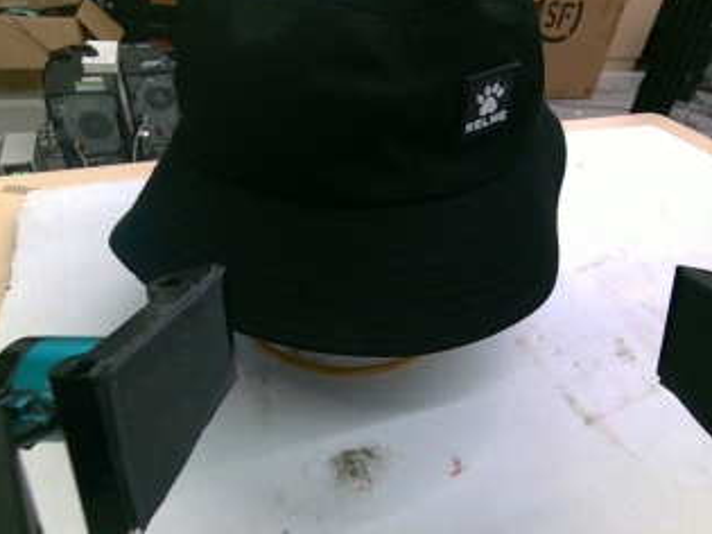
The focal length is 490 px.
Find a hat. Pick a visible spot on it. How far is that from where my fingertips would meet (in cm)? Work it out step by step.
Where the fingertips would meet: pixel (440, 295), depth ≈ 11.4 cm
Hat: pixel (356, 177), depth ≈ 21.3 cm
Ahead = object depth − fingertip depth = 21.3 − 11.4 = 9.9 cm
Right of the fingertips ≈ -2.8 cm
Down from the fingertips ≈ -4.4 cm
Straight-line distance = √(ahead² + right² + down²) = √(9.9² + (-2.8)² + (-4.4)²) = 11.2 cm
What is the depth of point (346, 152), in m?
0.207
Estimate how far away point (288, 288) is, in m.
0.219
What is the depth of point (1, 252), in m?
0.376
